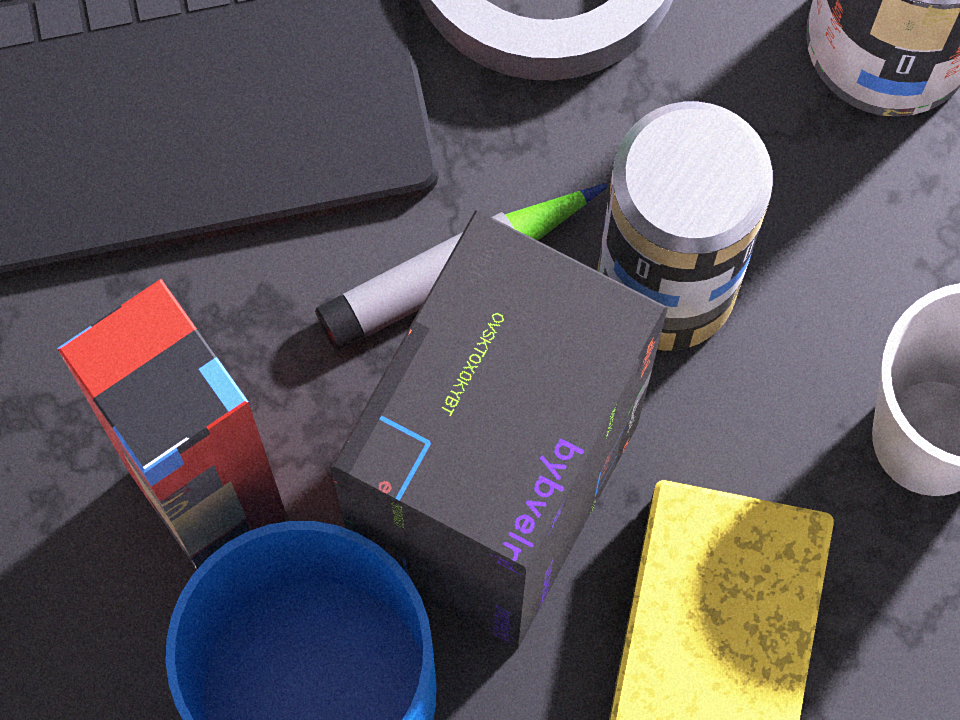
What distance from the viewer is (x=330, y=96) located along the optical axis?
1.037 metres

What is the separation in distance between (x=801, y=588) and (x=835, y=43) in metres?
0.202

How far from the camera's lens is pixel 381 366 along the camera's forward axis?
102.3 cm

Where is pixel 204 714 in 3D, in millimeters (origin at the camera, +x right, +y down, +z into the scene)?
(-99, 127, 979)

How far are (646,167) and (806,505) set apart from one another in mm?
173

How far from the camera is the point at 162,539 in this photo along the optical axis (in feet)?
3.301

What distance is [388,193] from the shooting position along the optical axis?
1.028 metres

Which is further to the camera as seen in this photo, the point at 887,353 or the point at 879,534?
the point at 879,534

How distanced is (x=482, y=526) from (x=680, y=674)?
0.153 meters

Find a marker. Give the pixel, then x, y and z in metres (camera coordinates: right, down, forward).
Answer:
(421,272), at (-0.022, -0.032, 1.013)

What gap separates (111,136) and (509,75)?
0.505ft

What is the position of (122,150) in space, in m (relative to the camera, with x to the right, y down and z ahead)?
(-0.135, -0.079, 1.031)

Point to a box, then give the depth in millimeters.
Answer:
(176,422), 831 millimeters

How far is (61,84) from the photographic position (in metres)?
1.038

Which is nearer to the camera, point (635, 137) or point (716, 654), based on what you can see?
point (635, 137)

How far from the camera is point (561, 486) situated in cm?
84.4

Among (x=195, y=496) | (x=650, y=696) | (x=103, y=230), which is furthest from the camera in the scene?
(x=103, y=230)

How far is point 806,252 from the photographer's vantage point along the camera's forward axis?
103.4 cm

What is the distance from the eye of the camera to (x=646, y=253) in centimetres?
91.4
